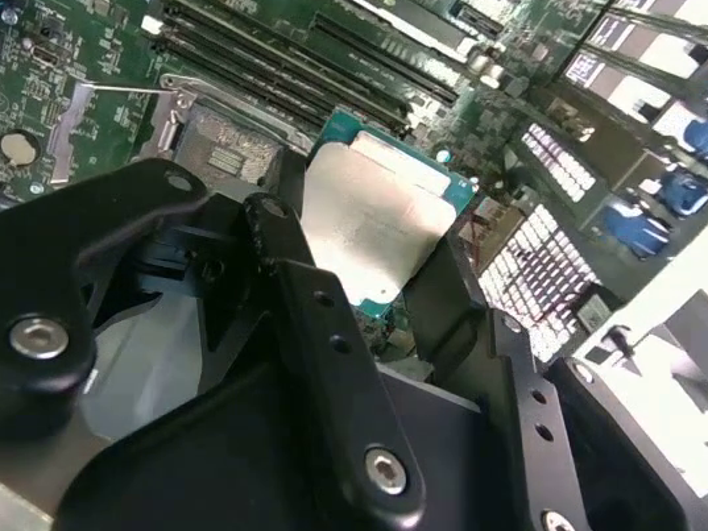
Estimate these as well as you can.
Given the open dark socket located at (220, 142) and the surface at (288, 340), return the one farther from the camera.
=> The open dark socket located at (220, 142)
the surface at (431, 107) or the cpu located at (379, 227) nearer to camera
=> The cpu located at (379, 227)
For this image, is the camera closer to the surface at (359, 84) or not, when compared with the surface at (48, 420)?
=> No
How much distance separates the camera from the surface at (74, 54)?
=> Around 11.0 inches
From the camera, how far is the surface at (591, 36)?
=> Around 11.0 inches
